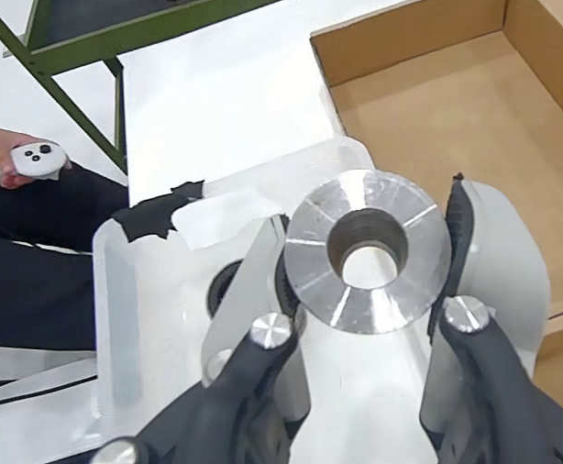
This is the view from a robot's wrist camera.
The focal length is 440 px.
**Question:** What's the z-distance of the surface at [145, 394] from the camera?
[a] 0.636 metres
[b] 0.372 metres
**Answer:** b

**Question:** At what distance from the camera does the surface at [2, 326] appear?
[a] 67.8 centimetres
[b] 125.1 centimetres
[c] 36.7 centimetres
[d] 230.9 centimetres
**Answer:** a

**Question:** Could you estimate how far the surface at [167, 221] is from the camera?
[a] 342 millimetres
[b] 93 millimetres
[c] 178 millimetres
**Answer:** a

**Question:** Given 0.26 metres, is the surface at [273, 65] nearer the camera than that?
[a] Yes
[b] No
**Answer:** b

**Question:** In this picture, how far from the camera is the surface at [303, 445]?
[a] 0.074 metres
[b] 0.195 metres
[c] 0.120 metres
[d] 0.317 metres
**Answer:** d

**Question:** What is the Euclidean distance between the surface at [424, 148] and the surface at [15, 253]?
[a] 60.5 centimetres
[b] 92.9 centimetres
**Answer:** a

